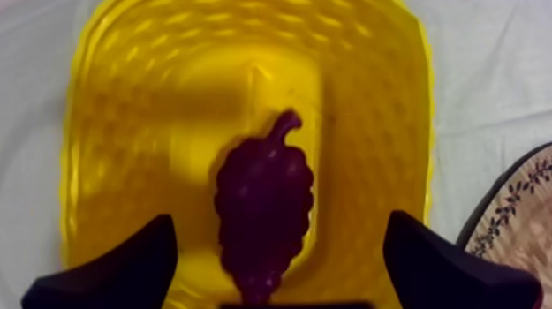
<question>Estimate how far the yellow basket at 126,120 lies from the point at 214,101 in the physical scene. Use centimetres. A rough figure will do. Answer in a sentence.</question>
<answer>distance from the point at 214,101 to the yellow basket at 126,120 is roughly 8 centimetres</answer>
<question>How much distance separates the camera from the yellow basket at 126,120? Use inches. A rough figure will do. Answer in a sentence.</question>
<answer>From the lens, the yellow basket at 126,120 is about 8 inches away.</answer>
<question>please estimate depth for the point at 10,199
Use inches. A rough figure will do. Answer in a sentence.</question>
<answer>From where the picture was taken, the point at 10,199 is about 11 inches away.</answer>
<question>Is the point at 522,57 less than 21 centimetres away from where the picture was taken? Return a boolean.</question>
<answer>false</answer>
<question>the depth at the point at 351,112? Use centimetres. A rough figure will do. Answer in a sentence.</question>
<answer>From where the picture was taken, the point at 351,112 is about 24 centimetres away.</answer>
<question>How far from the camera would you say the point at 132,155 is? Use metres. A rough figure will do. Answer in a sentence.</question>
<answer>The point at 132,155 sits 0.22 metres from the camera.</answer>
